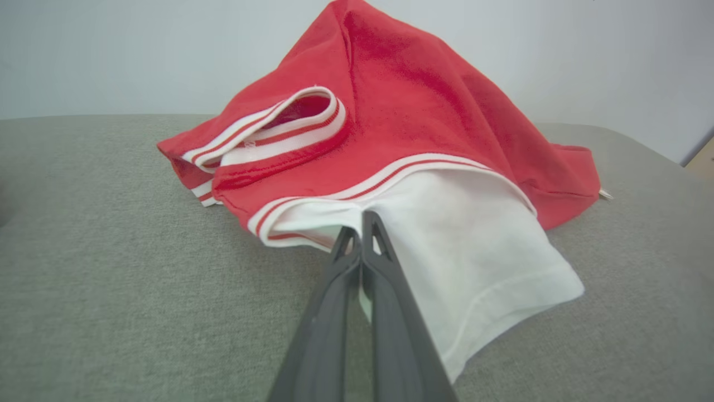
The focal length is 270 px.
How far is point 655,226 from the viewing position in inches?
11.08

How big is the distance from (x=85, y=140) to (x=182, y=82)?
229mm

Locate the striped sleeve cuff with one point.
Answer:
[279, 132]

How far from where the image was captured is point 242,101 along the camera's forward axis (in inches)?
6.41

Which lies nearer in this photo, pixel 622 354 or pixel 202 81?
pixel 622 354

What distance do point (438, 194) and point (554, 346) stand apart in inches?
4.91

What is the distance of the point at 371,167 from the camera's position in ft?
0.466

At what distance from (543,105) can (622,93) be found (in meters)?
0.243

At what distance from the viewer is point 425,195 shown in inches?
5.14

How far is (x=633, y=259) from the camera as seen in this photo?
232 millimetres

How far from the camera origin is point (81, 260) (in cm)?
15.0

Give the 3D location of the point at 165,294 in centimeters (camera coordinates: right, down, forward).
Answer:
(-10.4, 4.4, 14.4)

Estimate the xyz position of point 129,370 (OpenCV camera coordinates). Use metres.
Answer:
(-0.104, 0.072, 0.118)

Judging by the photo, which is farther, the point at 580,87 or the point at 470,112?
the point at 580,87

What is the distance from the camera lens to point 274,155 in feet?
0.497

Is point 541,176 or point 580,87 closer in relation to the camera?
point 541,176

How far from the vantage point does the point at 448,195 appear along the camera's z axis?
0.139 metres

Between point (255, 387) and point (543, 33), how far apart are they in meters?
0.715
